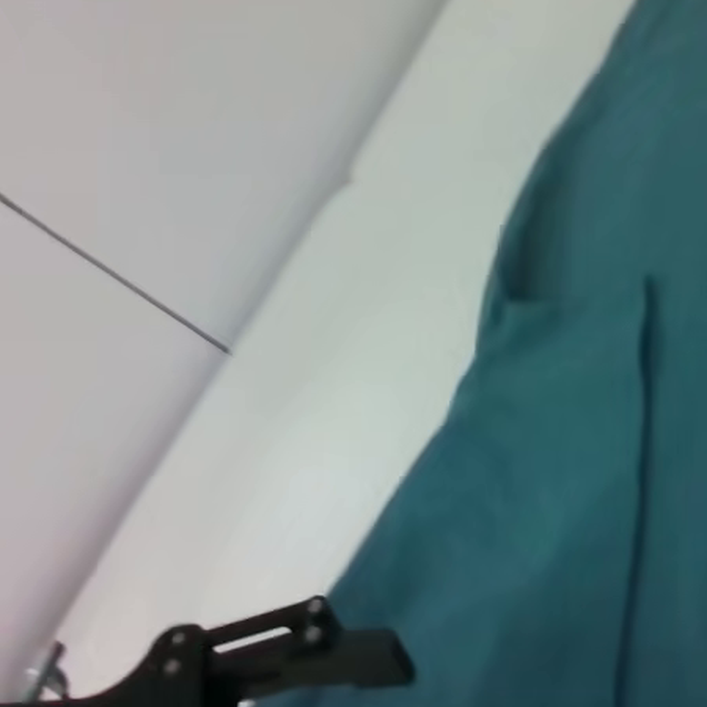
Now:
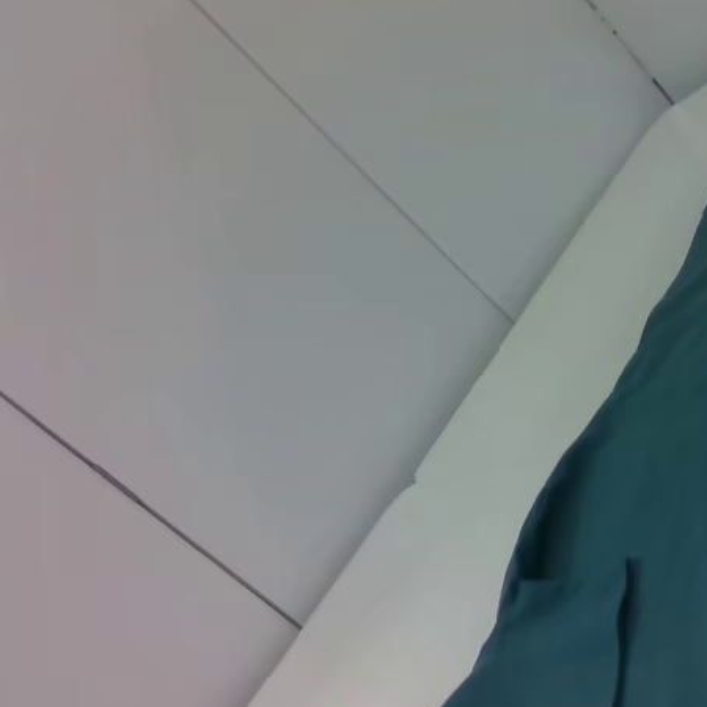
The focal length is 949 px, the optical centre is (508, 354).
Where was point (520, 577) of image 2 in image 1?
[504, 296]
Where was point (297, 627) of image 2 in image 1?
[224, 352]
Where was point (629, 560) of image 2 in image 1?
[648, 277]
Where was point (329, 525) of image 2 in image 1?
[251, 234]
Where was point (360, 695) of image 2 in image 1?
[307, 429]
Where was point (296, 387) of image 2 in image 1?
[193, 62]
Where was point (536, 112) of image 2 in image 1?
out of view
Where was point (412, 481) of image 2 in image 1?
[346, 182]
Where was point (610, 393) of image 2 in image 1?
[602, 64]
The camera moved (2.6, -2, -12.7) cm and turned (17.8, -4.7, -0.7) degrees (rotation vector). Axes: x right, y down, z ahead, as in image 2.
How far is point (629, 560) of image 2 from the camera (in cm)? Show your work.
Match in image 1: (648, 277)
Lens distortion: small
Corrected for the turn = (648, 277) rotated by (-17.8, 4.7, 0.7) degrees = (733, 580)
Parallax in x = 733 − 629 = 104 px
Pixels from centre = 733 − 508 = 225 px
Depth = (focal length × move right − pixels from centre × move ahead) ÷ parallax = (949 × 2.6 − 225 × (-12.7)) ÷ 104 = (2467.4 − (-2857.5)) ÷ 104 = 5324.9 ÷ 104 = 51.2 cm
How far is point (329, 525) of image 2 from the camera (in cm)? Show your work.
Match in image 1: (251, 234)
Lens distortion: small
Corrected for the turn = (251, 234) rotated by (-17.8, 4.7, 0.7) degrees = (331, 528)
Parallax in y = 528 − 525 = 3 px, too small to triangulate
Depth by eye ≈ 88.3 cm
